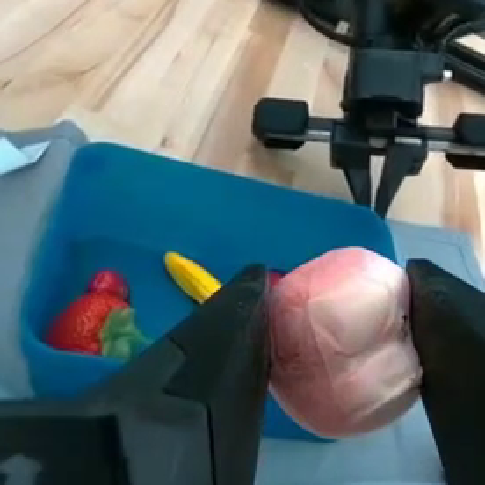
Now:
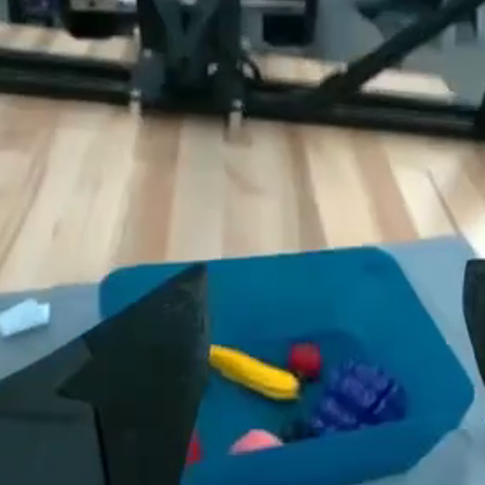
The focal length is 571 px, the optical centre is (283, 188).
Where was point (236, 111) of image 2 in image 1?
[345, 21]
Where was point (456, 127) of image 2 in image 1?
out of view
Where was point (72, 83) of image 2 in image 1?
out of view
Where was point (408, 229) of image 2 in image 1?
hidden
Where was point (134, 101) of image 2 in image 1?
out of view
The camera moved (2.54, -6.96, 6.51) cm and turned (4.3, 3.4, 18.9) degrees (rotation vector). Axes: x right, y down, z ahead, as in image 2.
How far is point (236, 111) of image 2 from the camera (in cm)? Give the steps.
In image 1: (345, 21)
Lens distortion: small
With the camera's turn undone = (345, 21) rotated by (-4.3, -3.4, -18.9) degrees = (261, 61)
Parallax in y = 61 - 111 = -50 px
Pixels from centre = 61 - 188 = -127 px
Depth = (focal length * move down - pixels from centre * move ahead) / parallax = (571 * (-6.96) - (-127) * 6.51) / (-50) = (-3974.16 - (-826.77)) / (-50) = -3147.39 / (-50) = 62.9 cm
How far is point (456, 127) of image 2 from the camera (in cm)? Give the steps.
In image 1: out of view, so can't triangulate
Depth ≈ 69.0 cm
